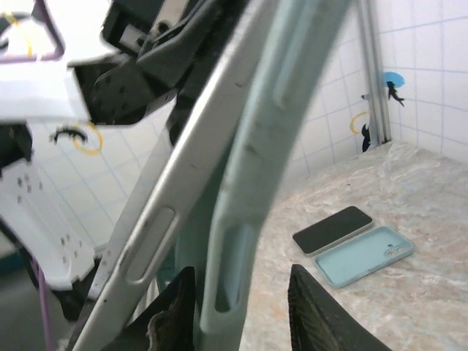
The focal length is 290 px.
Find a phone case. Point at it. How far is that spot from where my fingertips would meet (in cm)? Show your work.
Where the fingertips would meet: pixel (242, 280), depth ≈ 9.5 cm
Phone case: pixel (358, 257), depth ≈ 48.0 cm
Ahead = object depth − fingertip depth = 48.0 − 9.5 = 38.5 cm
Right of the fingertips ≈ 20.3 cm
Down from the fingertips ≈ 10.3 cm
Total distance = √(ahead² + right² + down²) = √(38.5² + 20.3² + 10.3²) = 44.7 cm
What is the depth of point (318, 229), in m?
0.562
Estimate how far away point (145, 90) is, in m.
0.225
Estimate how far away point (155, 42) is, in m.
0.121
